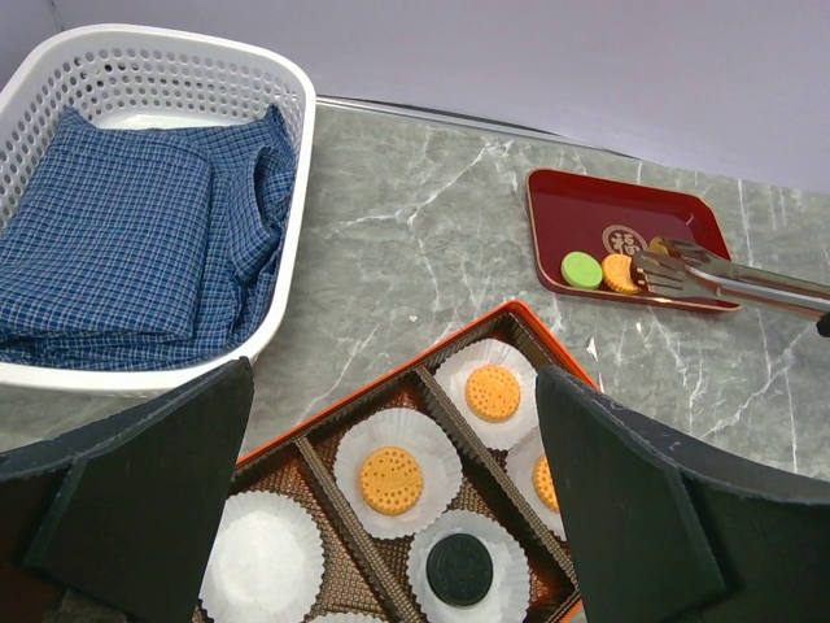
- From the gripper's fingertips, which is farther away: the orange cookie at (x=620, y=273) or the black cookie at (x=459, y=570)?
= orange cookie
- is the green cookie at (x=581, y=270) within 20 cm of the gripper fingertips, measured straight-line? (yes/no)
= No
